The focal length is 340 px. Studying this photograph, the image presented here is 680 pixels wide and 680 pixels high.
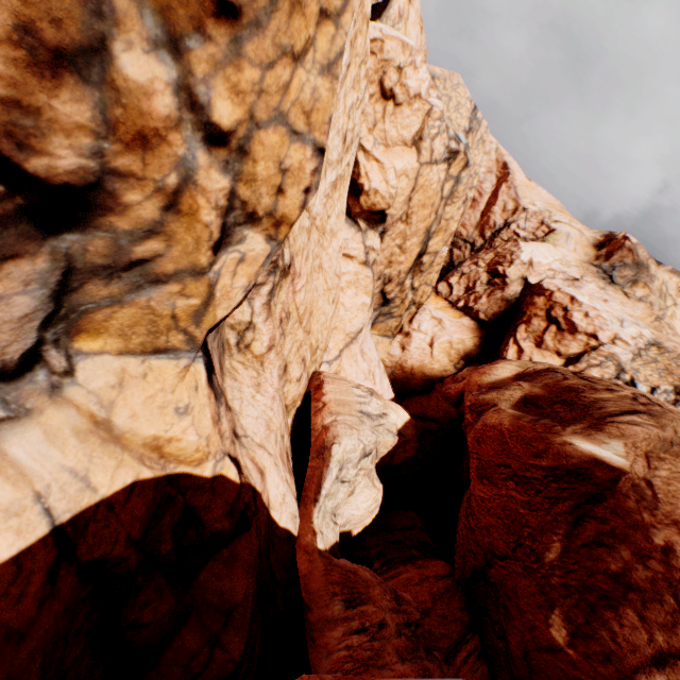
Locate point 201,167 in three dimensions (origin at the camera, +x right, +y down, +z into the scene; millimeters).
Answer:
(-2327, -2898, 5707)

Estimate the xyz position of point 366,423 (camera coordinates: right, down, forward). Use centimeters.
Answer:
(125, 400, 1630)

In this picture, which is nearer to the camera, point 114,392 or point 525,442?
point 114,392

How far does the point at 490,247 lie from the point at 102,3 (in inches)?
1720

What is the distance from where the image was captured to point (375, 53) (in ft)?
58.1

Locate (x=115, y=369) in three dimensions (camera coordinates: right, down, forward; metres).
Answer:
(-4.77, 0.62, 7.22)

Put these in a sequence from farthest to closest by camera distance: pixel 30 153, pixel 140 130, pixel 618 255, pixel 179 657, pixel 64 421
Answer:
1. pixel 618 255
2. pixel 179 657
3. pixel 64 421
4. pixel 140 130
5. pixel 30 153

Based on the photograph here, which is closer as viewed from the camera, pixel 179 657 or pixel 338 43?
pixel 338 43

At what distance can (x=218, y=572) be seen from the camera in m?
8.45

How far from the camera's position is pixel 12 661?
202 inches

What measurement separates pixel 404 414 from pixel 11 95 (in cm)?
1845

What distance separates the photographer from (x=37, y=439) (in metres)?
6.38

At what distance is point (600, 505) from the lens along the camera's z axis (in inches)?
429

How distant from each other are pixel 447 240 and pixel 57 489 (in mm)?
31132

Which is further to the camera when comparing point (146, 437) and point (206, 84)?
point (146, 437)

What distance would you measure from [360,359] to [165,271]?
17.0 meters

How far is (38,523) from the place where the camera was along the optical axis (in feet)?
19.5

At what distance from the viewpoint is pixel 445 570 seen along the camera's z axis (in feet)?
55.7

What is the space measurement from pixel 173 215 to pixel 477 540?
52.7 feet

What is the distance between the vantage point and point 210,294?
25.0 ft

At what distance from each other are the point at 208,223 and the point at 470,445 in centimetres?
1522

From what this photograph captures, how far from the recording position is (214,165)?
585 cm

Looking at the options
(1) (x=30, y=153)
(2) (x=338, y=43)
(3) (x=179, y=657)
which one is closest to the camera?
(1) (x=30, y=153)
